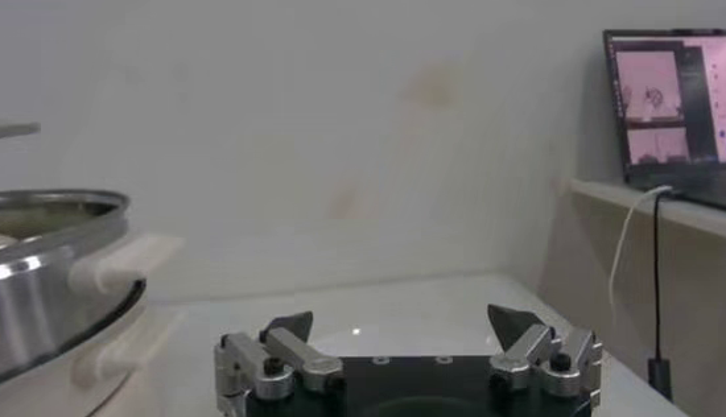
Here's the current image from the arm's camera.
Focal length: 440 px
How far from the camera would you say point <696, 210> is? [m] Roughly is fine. 0.50
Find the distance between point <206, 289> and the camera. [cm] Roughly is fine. 69
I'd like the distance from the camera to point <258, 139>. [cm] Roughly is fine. 66
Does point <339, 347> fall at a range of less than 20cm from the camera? No.
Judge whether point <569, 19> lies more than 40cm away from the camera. Yes.
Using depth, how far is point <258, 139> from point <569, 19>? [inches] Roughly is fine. 21
